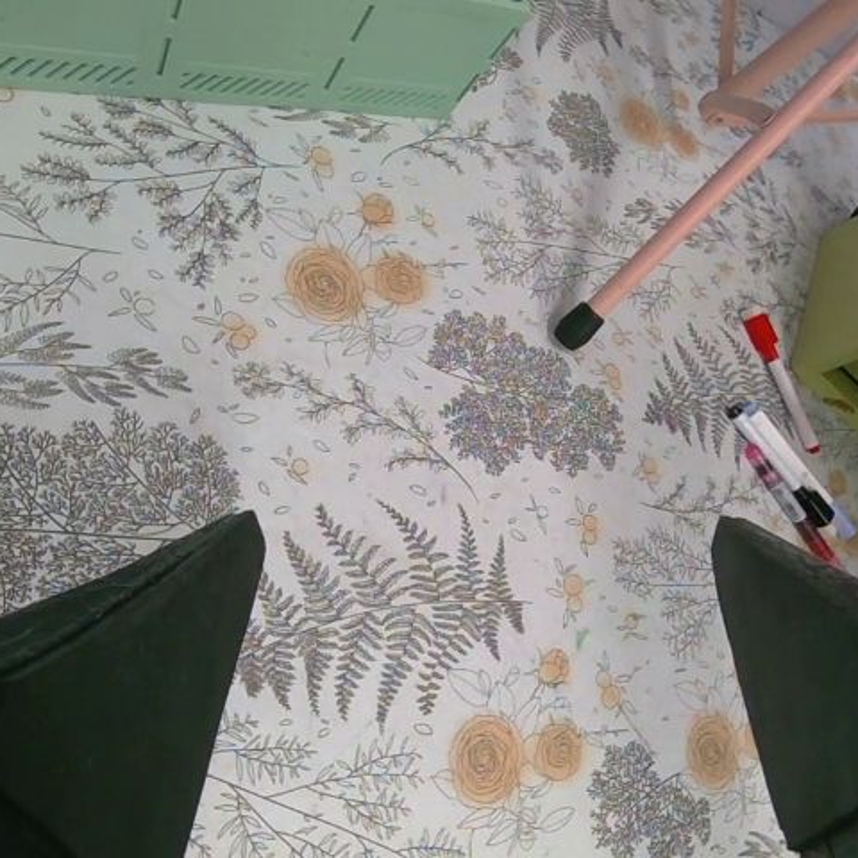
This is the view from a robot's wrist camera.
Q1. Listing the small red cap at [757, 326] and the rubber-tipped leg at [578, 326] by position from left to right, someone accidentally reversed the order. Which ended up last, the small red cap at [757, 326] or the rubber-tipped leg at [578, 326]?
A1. the rubber-tipped leg

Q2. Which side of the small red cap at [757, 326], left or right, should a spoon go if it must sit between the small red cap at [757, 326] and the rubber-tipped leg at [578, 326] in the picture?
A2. left

